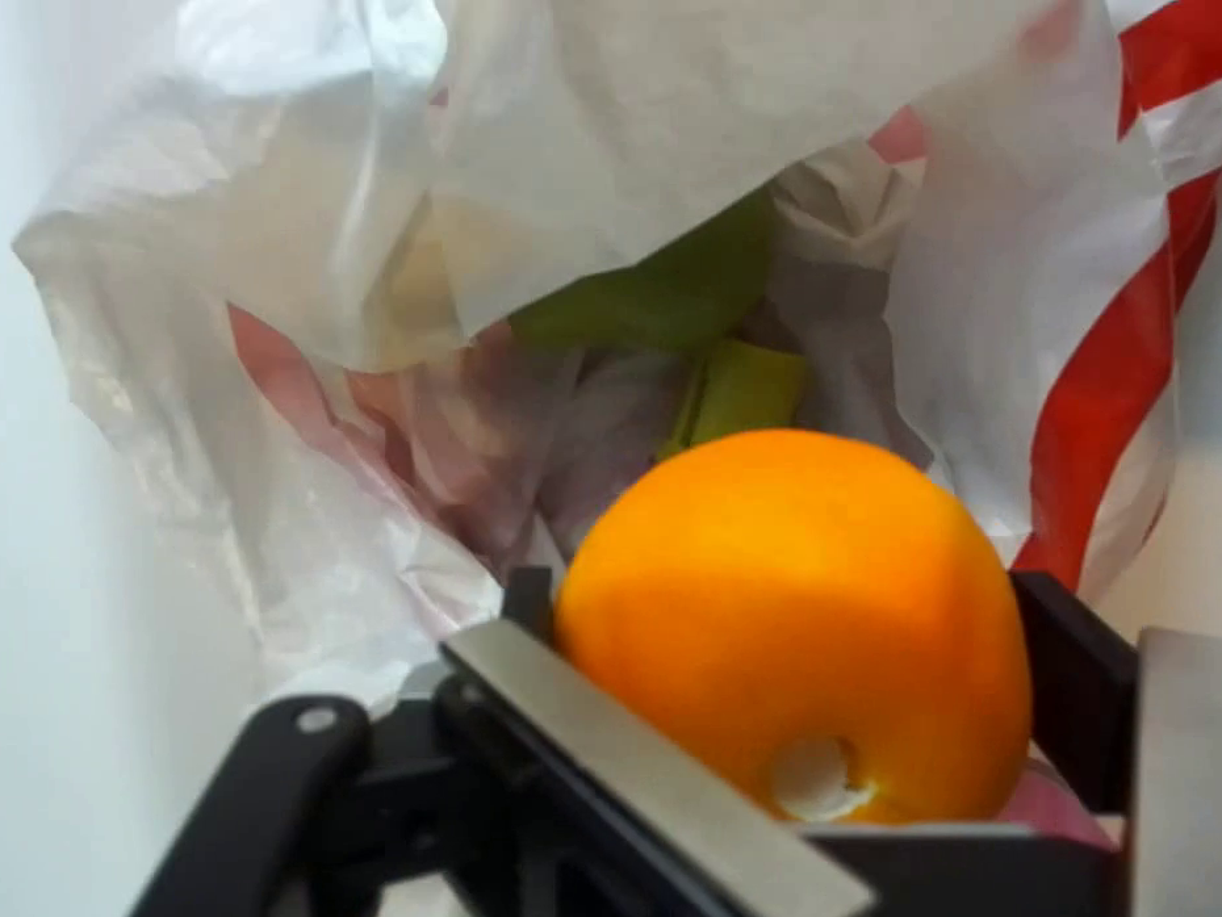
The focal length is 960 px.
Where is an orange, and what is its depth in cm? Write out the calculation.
Pixel: (791, 619)
Endpoints: (633, 486), (1018, 771)
Size in the image = sqrt((1018 - 633)**2 + (771 - 486)**2) = 479 px
Real size ~ 6.9 cm
Depth = focal length * real size / size in the image = 960 * 6.9 / 479 = 13.8 cm
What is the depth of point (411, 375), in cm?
35.7
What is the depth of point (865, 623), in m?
0.129
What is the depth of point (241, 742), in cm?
10.4
